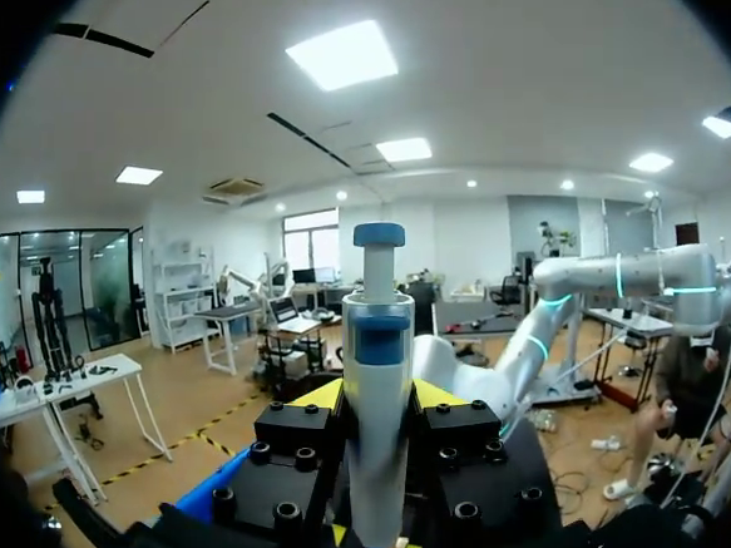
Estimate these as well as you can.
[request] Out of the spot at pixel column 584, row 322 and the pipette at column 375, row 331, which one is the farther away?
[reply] Looks like the spot at pixel column 584, row 322.
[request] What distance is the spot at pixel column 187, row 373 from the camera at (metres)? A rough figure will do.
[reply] It's 2.7 m away.
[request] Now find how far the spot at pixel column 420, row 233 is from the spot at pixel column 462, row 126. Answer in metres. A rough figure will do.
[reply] Approximately 3.1 m.
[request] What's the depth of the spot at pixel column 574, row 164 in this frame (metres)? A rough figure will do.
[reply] Close to 2.8 m.
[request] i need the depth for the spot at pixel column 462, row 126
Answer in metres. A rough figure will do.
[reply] The spot at pixel column 462, row 126 sits about 2.3 m away.
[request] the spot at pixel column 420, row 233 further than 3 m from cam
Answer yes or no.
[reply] Yes
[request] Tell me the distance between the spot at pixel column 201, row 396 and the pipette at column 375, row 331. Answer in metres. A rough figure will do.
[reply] Roughly 3.0 m in a straight line.
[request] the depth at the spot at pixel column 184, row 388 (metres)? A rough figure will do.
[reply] I'd say 2.3 m.
